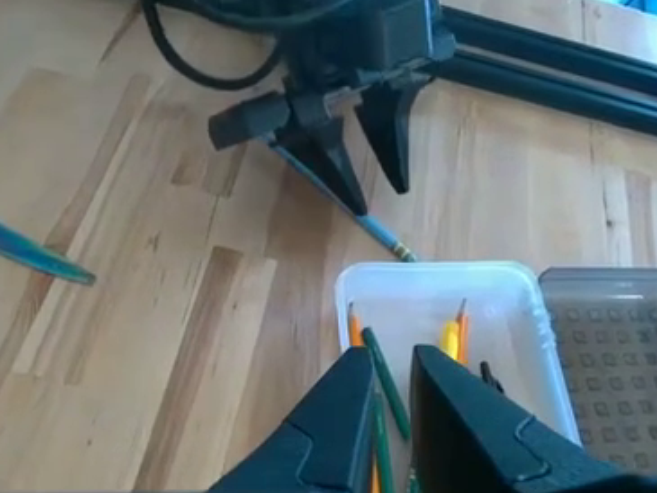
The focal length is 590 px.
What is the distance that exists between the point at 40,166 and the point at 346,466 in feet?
1.326

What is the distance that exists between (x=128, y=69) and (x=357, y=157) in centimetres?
19.4

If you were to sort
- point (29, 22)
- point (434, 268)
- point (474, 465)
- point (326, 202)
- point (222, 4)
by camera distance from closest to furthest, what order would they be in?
point (474, 465) < point (222, 4) < point (434, 268) < point (326, 202) < point (29, 22)

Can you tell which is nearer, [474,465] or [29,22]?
[474,465]

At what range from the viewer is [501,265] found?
0.386m

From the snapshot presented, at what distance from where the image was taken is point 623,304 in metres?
0.422

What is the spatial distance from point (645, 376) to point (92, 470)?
0.356m

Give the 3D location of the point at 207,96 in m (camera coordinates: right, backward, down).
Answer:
(-0.095, -0.464, -0.118)

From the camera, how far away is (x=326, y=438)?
0.224 feet

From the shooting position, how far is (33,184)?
396mm

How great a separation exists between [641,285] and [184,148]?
34.9cm

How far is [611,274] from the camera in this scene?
0.415m

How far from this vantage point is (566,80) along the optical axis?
52.7 centimetres

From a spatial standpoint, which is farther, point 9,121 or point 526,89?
point 526,89

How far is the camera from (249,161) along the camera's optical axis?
17.24 inches

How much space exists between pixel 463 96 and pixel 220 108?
21.2 centimetres

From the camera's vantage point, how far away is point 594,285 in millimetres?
418

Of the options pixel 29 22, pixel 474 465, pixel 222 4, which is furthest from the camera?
pixel 29 22

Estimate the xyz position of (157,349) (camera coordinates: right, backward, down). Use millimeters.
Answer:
(-103, -351, 63)

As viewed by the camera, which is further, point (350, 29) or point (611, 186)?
point (611, 186)

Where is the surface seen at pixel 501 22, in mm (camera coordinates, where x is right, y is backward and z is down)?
(160, -544, -207)

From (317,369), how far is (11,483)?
0.178 metres

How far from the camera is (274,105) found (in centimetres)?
35.0
